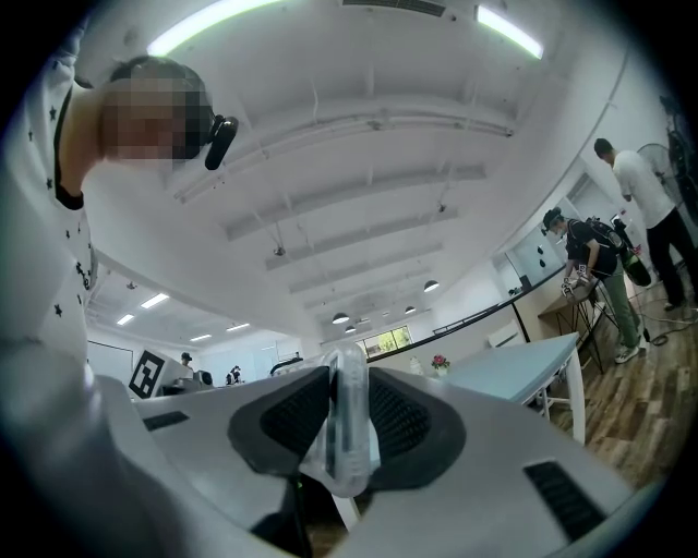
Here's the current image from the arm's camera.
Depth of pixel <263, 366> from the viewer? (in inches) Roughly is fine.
190in.

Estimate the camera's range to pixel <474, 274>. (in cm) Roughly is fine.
442cm.

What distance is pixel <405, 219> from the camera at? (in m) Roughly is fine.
3.91m.

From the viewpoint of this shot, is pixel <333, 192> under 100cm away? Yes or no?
No.

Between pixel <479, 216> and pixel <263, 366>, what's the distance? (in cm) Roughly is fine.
786cm.

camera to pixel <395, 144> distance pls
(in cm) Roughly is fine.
207cm.

